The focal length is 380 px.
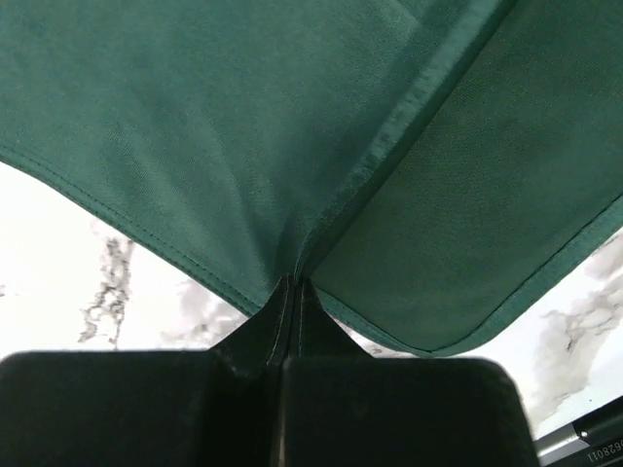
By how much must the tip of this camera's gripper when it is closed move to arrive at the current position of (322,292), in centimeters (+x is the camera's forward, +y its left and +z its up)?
(2.5, -1.0, -0.6)

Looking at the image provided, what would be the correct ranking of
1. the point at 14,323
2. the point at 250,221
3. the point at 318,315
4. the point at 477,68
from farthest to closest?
the point at 14,323, the point at 250,221, the point at 477,68, the point at 318,315

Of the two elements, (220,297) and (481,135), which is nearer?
(481,135)

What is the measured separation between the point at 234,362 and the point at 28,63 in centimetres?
15.6

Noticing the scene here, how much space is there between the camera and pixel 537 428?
19.2cm

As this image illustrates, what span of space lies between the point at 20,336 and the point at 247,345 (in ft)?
0.718

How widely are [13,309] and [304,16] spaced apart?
0.730 feet

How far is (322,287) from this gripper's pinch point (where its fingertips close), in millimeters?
27

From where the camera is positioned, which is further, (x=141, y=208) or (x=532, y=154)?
(x=141, y=208)

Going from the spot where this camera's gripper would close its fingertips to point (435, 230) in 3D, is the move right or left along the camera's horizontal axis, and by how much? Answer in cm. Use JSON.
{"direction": "right", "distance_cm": 5.4}

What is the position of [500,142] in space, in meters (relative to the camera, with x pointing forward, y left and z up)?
(0.130, -0.064, 0.033)

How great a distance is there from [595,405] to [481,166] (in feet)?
0.439

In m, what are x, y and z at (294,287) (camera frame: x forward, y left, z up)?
(0.129, 0.007, -0.017)

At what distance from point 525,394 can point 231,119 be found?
18.4 centimetres

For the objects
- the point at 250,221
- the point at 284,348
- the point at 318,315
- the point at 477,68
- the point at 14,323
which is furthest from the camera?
the point at 14,323

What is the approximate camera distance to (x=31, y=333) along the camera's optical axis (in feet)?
0.728

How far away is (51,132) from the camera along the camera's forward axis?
162mm

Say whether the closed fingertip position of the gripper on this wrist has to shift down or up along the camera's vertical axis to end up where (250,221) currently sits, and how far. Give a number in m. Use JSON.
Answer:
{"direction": "up", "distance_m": 0.026}

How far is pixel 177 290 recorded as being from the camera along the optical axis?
0.186 m

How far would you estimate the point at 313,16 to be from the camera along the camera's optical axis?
0.125 m

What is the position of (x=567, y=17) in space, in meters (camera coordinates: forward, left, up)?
(0.110, -0.073, 0.064)

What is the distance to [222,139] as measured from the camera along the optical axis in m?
0.153

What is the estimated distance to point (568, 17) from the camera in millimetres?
109

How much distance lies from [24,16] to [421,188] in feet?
0.524

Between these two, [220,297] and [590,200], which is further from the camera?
[220,297]

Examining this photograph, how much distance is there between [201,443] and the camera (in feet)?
0.115

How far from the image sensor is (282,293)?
12.2 centimetres
